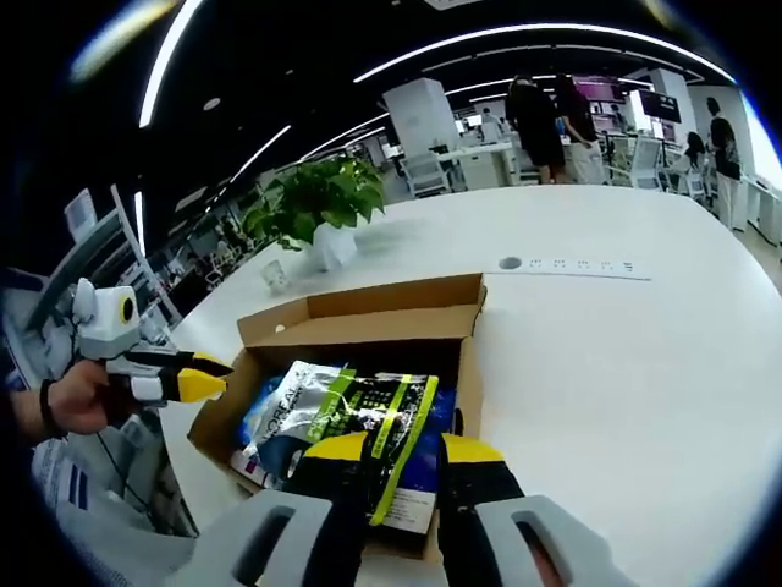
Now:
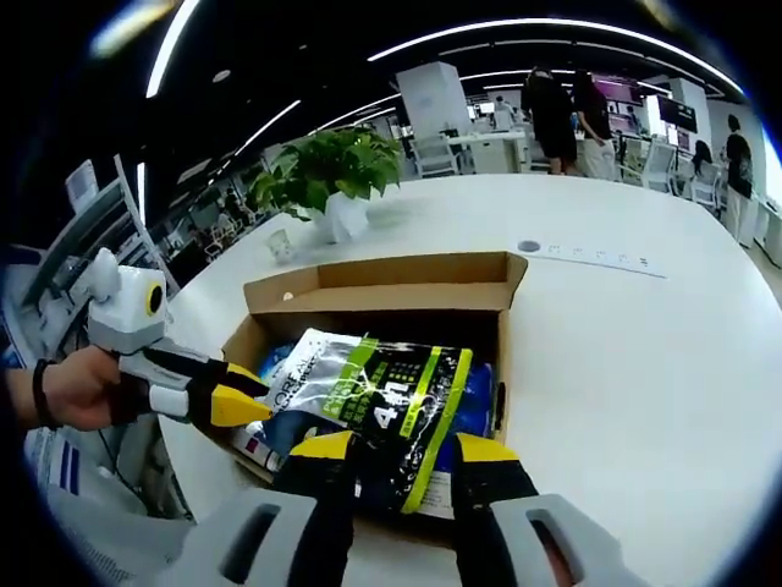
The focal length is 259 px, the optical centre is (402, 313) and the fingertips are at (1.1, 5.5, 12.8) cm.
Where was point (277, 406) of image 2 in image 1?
[270, 432]
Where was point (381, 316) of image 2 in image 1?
[359, 347]
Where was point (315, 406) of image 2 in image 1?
[301, 431]
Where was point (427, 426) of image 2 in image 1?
[395, 449]
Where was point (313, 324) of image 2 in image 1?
[300, 357]
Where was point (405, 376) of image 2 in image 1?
[376, 402]
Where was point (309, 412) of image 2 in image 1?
[296, 437]
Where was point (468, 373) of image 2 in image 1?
[434, 398]
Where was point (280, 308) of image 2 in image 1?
[271, 342]
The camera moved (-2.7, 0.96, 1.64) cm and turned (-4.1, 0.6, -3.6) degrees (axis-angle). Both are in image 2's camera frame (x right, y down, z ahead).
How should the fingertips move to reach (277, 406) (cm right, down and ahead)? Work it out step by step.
In image 1: (270, 432)
Lens distortion: too large to triangulate
Depth ≈ 18.8 cm
Right of the camera ≈ -10.4 cm
Down from the camera ≈ 7.7 cm
From the fingertips = (right, down, depth) - fingertips = (-10.4, 7.7, 18.8) - (1.1, 5.5, 12.8) = (-11.5, 2.2, 6.0) cm
If I closed now, would that point be between the fingertips? no
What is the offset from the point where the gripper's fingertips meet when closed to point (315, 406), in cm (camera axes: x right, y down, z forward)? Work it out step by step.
In image 1: (301, 431)
Lens distortion: too large to triangulate
Depth ≈ 17.7 cm
Right of the camera ≈ -6.5 cm
Down from the camera ≈ 6.9 cm
From the fingertips = (right, down, depth) - fingertips = (-6.5, 6.9, 17.7) - (1.1, 5.5, 12.8) = (-7.6, 1.4, 4.9) cm
If I closed now, would that point be between the fingertips? no
